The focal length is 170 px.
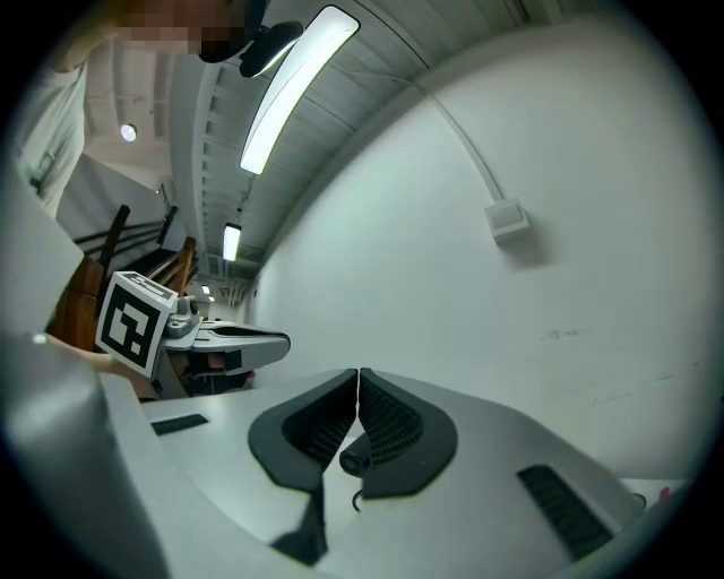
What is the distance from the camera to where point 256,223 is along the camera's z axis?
7.572 feet

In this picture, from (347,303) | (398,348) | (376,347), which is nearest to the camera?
(398,348)

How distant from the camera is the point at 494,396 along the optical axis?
287 millimetres

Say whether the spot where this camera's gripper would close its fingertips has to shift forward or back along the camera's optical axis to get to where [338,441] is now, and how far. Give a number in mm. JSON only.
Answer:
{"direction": "back", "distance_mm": 26}

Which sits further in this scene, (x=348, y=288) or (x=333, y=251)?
(x=333, y=251)

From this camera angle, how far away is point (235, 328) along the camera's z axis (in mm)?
189

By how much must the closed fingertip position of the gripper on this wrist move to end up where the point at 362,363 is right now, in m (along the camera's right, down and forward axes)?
(0.012, 0.243, 0.517)

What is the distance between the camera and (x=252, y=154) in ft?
3.006

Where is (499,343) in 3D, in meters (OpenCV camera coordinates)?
(0.308, 0.127, 0.311)

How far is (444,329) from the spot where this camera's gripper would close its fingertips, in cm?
38.9

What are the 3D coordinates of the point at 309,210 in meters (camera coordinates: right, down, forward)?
(-0.470, -0.686, 1.440)

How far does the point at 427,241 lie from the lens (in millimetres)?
500

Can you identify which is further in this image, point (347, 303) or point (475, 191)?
point (347, 303)

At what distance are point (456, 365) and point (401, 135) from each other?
0.991 meters

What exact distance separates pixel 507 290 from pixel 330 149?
5.529ft

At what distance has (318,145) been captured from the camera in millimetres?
1231

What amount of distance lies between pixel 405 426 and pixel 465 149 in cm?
70.0

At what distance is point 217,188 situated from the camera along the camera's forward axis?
5.092 ft

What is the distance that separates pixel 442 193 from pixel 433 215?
3.07 inches

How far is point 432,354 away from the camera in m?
0.428

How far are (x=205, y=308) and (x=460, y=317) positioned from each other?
6.761m

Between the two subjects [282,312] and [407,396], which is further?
[282,312]

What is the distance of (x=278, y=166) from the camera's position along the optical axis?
141.4 centimetres

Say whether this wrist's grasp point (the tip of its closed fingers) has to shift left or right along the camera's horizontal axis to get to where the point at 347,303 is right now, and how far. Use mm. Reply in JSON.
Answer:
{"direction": "left", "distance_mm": 53}

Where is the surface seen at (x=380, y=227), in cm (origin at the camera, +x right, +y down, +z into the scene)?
(7.9, -24.0, 67.4)

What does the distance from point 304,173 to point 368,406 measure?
1996 millimetres

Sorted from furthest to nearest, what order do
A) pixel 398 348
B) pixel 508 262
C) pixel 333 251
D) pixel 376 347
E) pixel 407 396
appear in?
1. pixel 333 251
2. pixel 376 347
3. pixel 398 348
4. pixel 508 262
5. pixel 407 396
